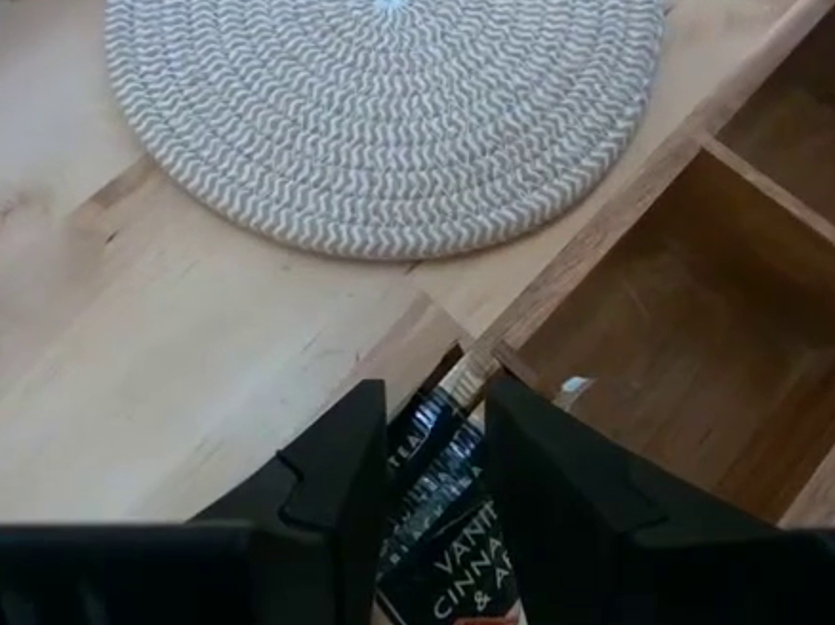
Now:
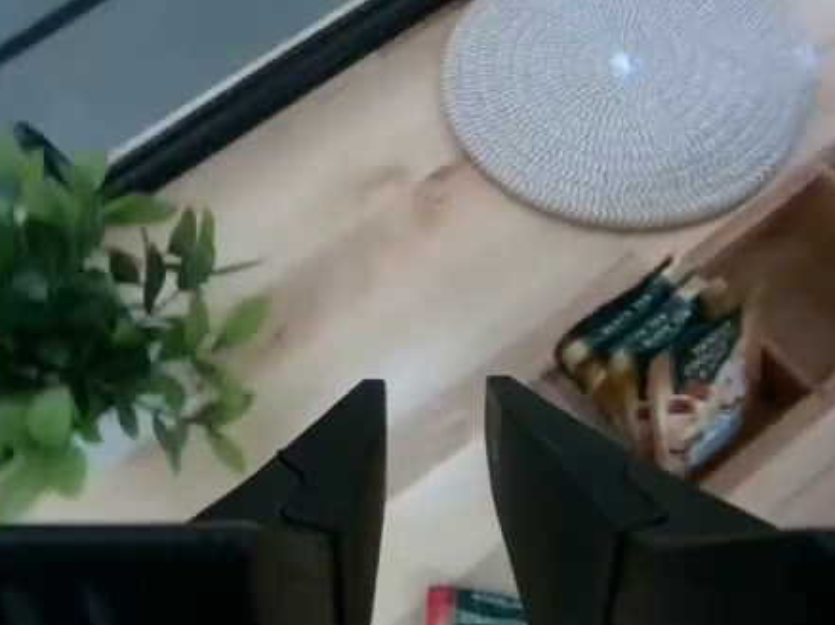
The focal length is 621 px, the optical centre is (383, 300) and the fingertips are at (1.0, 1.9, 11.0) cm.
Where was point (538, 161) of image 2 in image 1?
[262, 158]
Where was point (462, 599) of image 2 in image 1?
out of view
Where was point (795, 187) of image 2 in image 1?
[663, 172]
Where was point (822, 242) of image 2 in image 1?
[707, 258]
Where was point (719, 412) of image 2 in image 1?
out of view
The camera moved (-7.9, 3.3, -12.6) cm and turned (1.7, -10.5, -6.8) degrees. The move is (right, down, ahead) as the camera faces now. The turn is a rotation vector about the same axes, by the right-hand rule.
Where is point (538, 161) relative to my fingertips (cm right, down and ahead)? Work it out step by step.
In image 1: (262, 158)
Lens distortion: small
With the camera's turn undone = (262, 158) rotated by (-1.7, 10.5, 6.8) degrees = (394, 173)
Disparity in x = 394 - 538 = -144 px
Pixels from centre = 394 - 383 = 11 px
Depth = (focal length × move right - pixels from centre × move ahead) / disparity = (621 × (-7.9) - 11 × (-12.6)) / (-144) = (-4905.9 - (-138.6)) / (-144) = -4767.3 / (-144) = 33.1 cm
Right of the camera = (x - centre x) × depth / focal length = (538 - 383) × 33.1 / 621 = 8.3 cm
Down from the camera = (y - centre y) × depth / focal length = (161 - 300) × 33.1 / 621 = -7.4 cm
Offset = (right, down, depth) - fingertips = (8.3, -7.4, 33.1) - (1.0, 1.9, 11.0) = (7.3, -9.3, 22.1) cm
If I closed now, would that point be between the fingertips? no
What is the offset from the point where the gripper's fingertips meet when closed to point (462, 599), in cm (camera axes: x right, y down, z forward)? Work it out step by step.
In image 1: out of view, so can't triangulate
Depth ≈ 26.3 cm
Right of the camera = (x - centre x) × depth / focal length = (462 - 383) × 26.3 / 621 = 3.3 cm
Down from the camera = (y - centre y) × depth / focal length = (599 - 300) × 26.3 / 621 = 12.7 cm
Offset = (right, down, depth) - fingertips = (3.3, 12.7, 26.3) - (1.0, 1.9, 11.0) = (2.3, 10.8, 15.3) cm
If I closed now, would that point be between the fingertips? no
